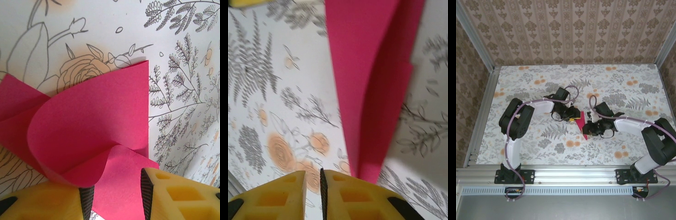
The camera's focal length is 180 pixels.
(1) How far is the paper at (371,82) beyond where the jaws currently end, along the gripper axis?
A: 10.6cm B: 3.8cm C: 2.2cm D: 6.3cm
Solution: C: 2.2cm
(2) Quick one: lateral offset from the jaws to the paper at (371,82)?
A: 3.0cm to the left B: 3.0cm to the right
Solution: B: 3.0cm to the right
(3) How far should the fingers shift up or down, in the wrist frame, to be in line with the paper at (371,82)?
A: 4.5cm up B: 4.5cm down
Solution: A: 4.5cm up
